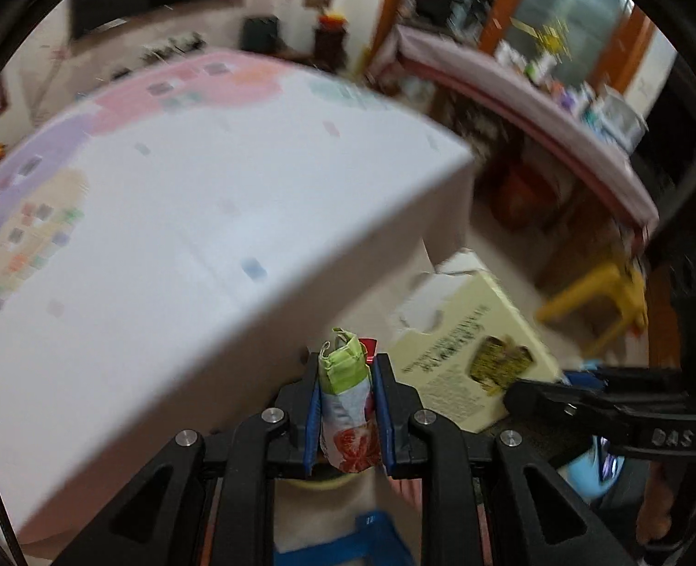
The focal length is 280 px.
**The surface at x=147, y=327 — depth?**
About 12.4 cm

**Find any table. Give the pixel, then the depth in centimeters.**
x=206, y=238, 16.1 cm

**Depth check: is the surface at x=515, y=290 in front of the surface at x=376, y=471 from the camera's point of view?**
No

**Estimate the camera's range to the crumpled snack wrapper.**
About 8.9 cm

